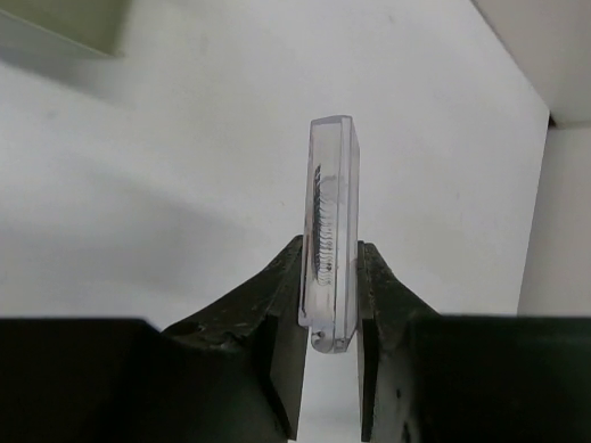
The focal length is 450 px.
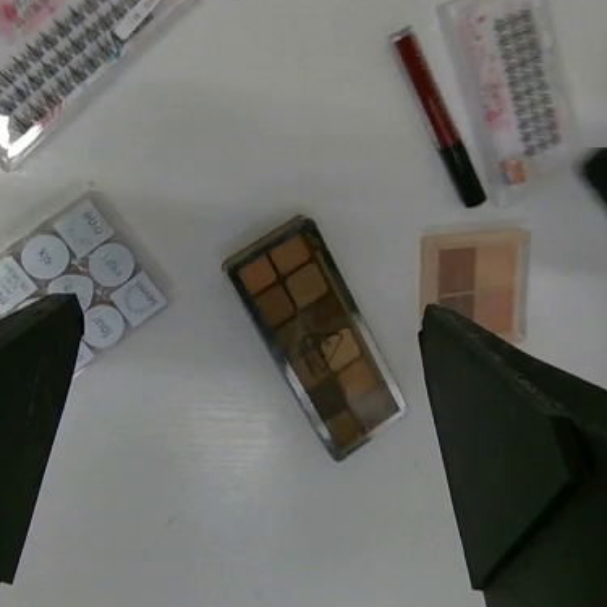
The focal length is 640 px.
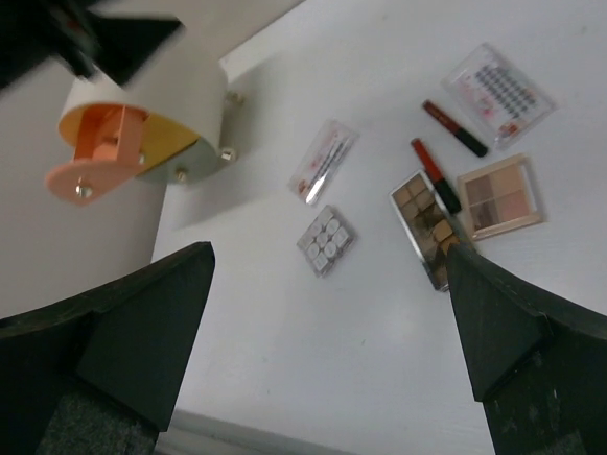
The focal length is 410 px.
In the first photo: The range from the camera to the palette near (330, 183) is 0.129 meters.
